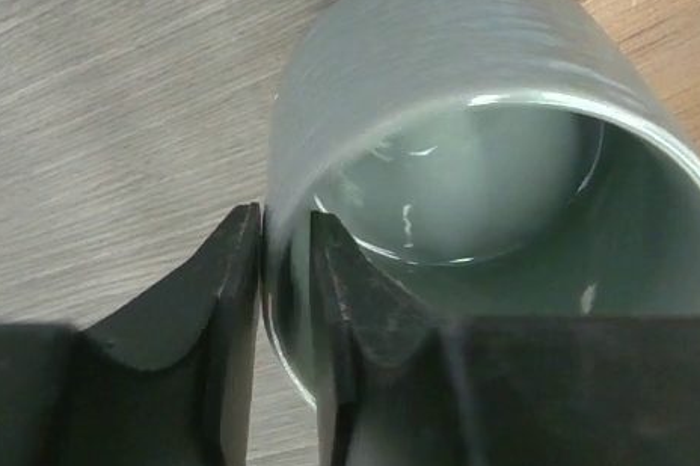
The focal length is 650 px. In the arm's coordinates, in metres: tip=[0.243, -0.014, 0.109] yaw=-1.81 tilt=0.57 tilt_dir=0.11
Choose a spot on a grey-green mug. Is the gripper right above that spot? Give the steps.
Grey-green mug: at (477, 131)
Going straight down, the gripper lands at: (339, 102)
Gap right in the image ≈ 0.047 m
Gap up in the image ≈ 0.003 m
Image right, in the arm's axes = (cos(yaw), sin(yaw)) = (cos(-1.81), sin(-1.81)) = (-0.237, -0.972)
Image up, in the arm's axes = (-sin(yaw), cos(yaw)) = (0.972, -0.237)
Move = gap right × image right + gap up × image up = 0.047 × (-0.237, -0.972) + 0.003 × (0.972, -0.237) = (-0.008, -0.046) m
Target = tip + move = (0.243, -0.014) + (-0.008, -0.046) = (0.235, -0.060) m
Length of the move = √((-0.008)² + (-0.046)²) = 0.047 m
Lined up (within 0.02 m)? 0.047 ≥ 0.02, so no
